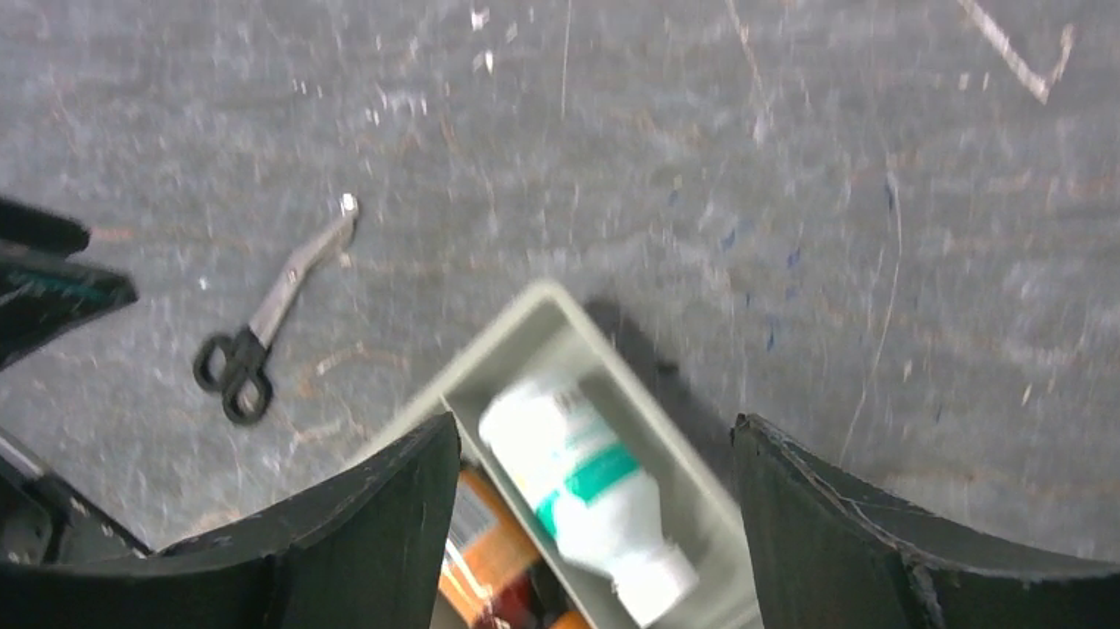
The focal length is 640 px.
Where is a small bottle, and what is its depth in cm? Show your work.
Position in the image: (588, 488)
Opposite edges: (506, 389), (676, 602)
Span in the image = sqrt((676 - 506)^2 + (602 - 389)^2) = 273 px
Real span: about 10.1 cm
Depth = focal length * real span / span in the image = 640 * 10.1 / 273 = 23.7 cm
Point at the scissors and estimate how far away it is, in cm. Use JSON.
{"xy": [230, 374], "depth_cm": 36.4}
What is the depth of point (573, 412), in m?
0.25
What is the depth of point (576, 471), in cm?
23.4
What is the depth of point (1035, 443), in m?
0.22
